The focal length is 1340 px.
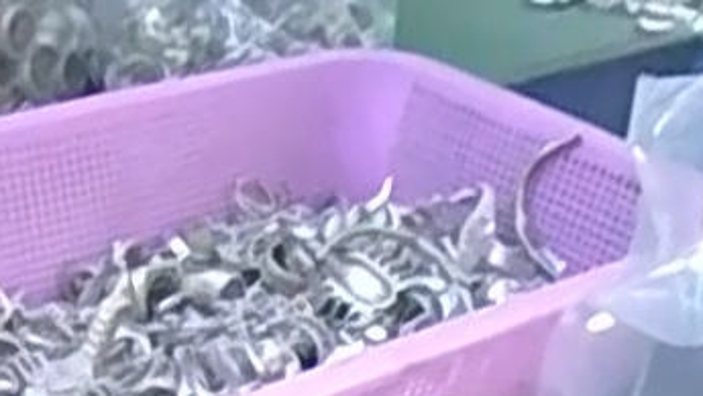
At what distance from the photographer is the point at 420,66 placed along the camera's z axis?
630 mm

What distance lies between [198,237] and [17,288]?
0.077m

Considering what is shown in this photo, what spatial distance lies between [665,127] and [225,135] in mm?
236

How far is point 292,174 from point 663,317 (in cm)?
29.9

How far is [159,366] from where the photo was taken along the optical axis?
0.456m

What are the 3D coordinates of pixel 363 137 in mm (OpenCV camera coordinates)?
(5, -27, 606)

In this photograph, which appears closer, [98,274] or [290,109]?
[98,274]

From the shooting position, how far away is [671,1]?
949 mm

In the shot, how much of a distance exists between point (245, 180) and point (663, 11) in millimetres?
444

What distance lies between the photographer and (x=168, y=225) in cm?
56.8

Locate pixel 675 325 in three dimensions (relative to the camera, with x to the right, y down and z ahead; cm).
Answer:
(7.5, 3.0, 32.2)

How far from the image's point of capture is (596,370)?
41.9 centimetres

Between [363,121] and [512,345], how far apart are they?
19.9cm

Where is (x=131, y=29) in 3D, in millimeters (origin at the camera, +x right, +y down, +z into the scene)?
(-106, -81, 648)

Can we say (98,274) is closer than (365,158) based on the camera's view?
Yes

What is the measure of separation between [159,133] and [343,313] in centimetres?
13.0

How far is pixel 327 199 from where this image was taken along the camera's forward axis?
1.998 ft

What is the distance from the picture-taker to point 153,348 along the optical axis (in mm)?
460

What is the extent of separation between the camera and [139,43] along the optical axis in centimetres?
64.7

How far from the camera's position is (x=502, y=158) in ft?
1.882
